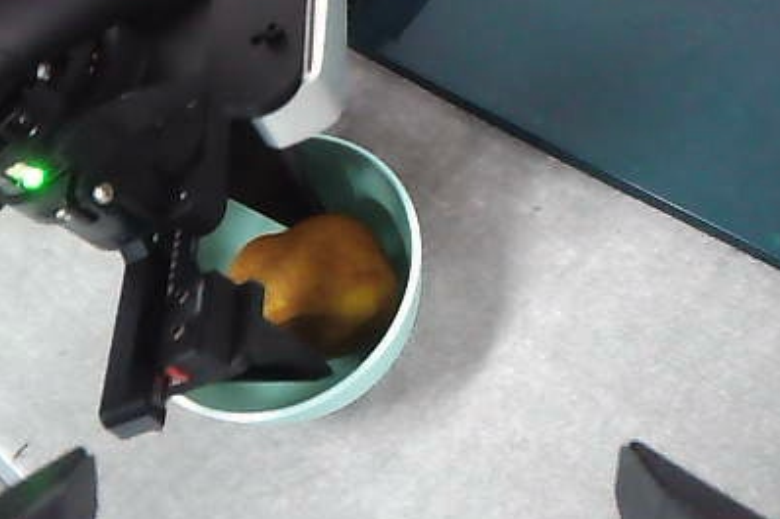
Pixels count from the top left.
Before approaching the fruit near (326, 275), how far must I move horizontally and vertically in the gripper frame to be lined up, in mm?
It's 12 mm left and 53 mm down.

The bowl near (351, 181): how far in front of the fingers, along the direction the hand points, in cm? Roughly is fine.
Roughly 24 cm ahead of the tips.

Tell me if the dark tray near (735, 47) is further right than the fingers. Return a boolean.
true

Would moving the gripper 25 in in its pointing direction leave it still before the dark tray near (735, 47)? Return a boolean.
false

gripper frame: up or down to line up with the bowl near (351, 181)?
You'd move down.

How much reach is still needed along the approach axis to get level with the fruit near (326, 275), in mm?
About 204 mm along the axis.

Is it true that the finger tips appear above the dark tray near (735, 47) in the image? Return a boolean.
False.

